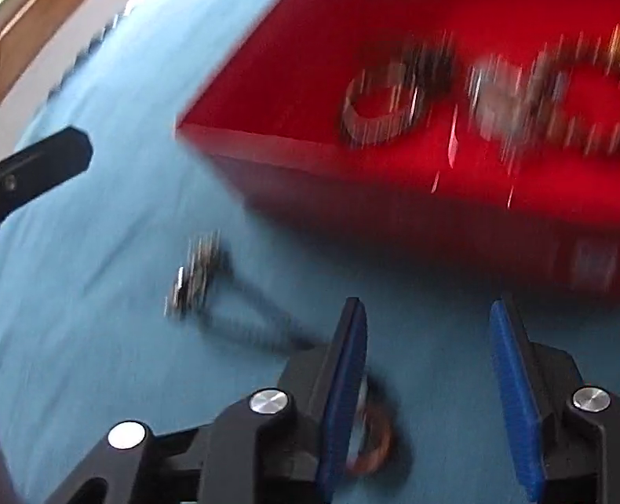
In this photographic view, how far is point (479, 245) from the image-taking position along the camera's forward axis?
0.17 metres

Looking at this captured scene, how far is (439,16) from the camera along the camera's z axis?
0.990 feet

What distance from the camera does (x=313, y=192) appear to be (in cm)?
20.4

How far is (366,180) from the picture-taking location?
0.548 ft

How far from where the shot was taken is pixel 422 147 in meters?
0.25

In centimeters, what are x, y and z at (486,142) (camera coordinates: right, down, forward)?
(8.9, -5.6, 23.0)

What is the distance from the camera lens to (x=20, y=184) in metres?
0.15

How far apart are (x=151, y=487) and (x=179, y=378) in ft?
0.70

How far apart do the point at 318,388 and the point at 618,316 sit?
0.451ft

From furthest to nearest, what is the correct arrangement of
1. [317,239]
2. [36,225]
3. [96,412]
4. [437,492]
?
[36,225] → [96,412] → [317,239] → [437,492]

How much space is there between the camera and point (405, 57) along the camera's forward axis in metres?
0.27

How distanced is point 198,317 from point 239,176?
0.09 metres

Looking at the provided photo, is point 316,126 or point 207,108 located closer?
point 207,108

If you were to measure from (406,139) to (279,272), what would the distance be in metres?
0.10

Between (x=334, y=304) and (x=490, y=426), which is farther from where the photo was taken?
(x=334, y=304)

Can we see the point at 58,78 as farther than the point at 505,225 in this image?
Yes

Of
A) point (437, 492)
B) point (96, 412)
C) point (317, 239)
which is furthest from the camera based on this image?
point (96, 412)

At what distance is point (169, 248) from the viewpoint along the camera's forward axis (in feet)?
1.08

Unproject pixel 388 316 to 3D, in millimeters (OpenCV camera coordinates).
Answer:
(35, 30, 217)

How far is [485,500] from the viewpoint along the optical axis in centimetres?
15.9

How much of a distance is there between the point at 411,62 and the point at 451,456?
0.717 feet

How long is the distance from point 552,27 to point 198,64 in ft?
1.12

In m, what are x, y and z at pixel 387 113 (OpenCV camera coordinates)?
(0.044, -0.082, 0.274)
